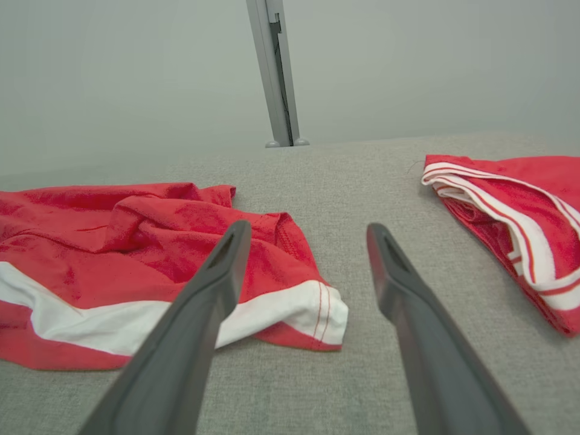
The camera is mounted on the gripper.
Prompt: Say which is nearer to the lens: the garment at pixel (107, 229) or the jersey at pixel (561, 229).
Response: Going with the jersey.

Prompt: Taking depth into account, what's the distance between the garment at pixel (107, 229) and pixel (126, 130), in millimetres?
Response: Looks like 614 mm.

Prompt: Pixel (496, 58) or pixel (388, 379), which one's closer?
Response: Pixel (388, 379) is nearer.

